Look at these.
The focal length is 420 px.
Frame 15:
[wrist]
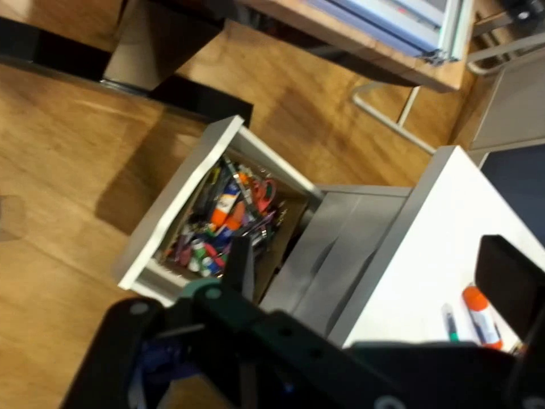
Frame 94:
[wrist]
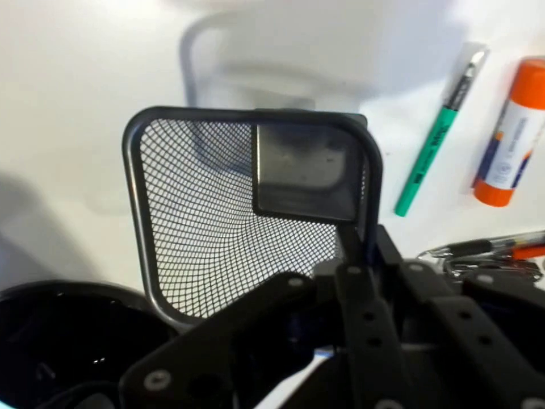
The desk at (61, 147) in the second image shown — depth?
~26.9 cm
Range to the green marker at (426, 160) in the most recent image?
~30.5 cm
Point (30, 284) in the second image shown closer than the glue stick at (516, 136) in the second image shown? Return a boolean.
false
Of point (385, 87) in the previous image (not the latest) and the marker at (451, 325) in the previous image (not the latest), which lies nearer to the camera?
the marker at (451, 325) in the previous image (not the latest)
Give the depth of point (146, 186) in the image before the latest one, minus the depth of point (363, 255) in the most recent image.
98.1 cm
